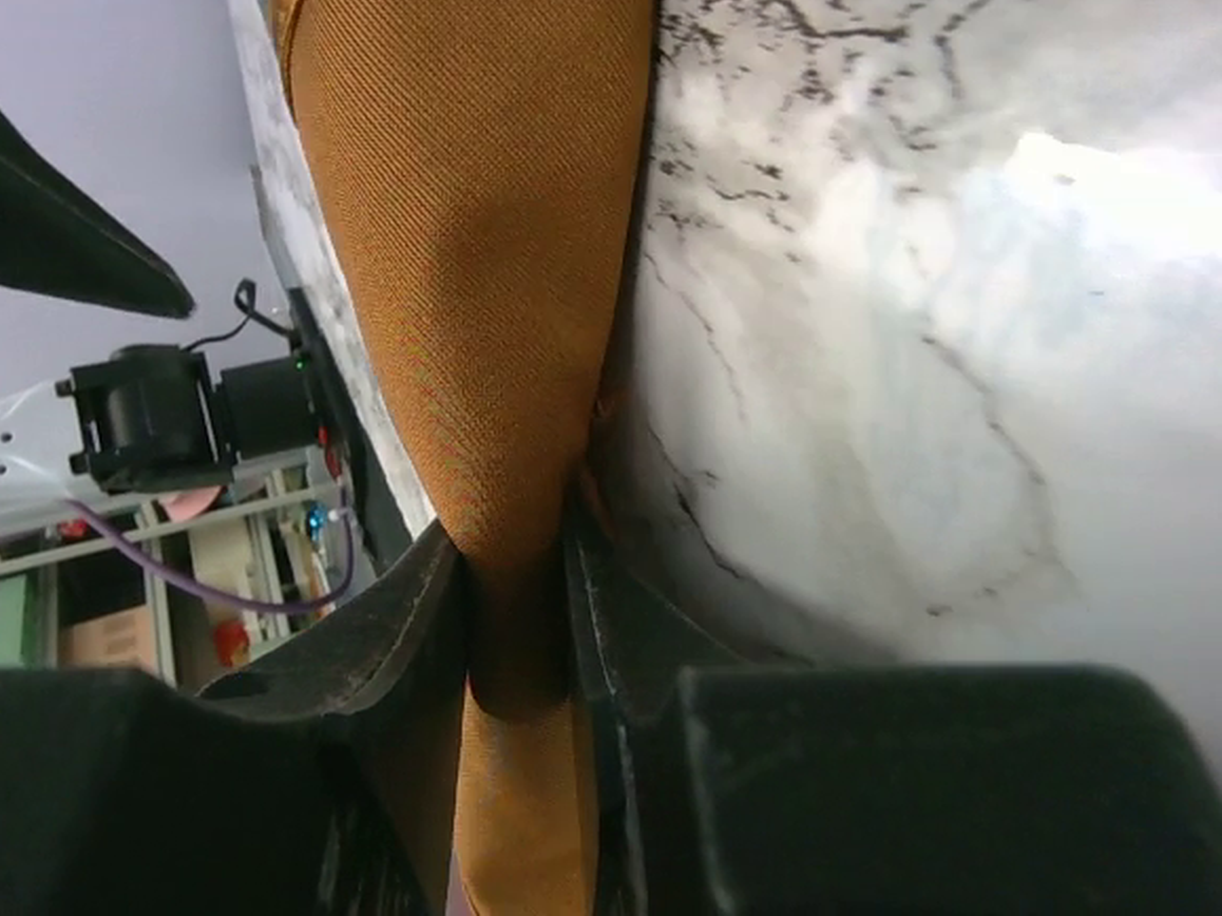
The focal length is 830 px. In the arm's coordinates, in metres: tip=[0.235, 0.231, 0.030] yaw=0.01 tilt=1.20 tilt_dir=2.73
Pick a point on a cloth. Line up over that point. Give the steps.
Cloth: pixel (465, 41)
Where the gripper would land: (606, 501)
Gap right in the picture ≈ 0.013 m (as if seen from straight overhead; perspective puts the point's pixel left of the landing spot)
Gap up in the picture ≈ 0.080 m
Picture right, in the arm's axes = (cos(yaw), sin(yaw)) = (cos(0.01), sin(0.01)) = (1.000, 0.010)
Picture up, in the arm's axes = (-sin(yaw), cos(yaw)) = (-0.010, 1.000)
Move = gap right × picture right + gap up × picture up = 0.013 × (1.000, 0.010) + 0.080 × (-0.010, 1.000) = (0.012, 0.080) m
Target = tip + move = (0.235, 0.231) + (0.012, 0.080) = (0.247, 0.311) m
Length of the move = √(0.012² + 0.080²) = 0.081 m
Already lined up (within 0.02 m)? 0.081 ≥ 0.02, so no
